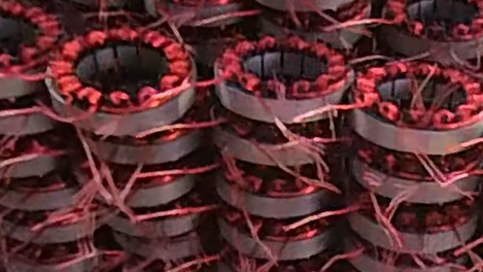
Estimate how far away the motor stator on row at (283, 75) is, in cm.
44.6
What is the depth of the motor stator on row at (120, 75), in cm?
43.4
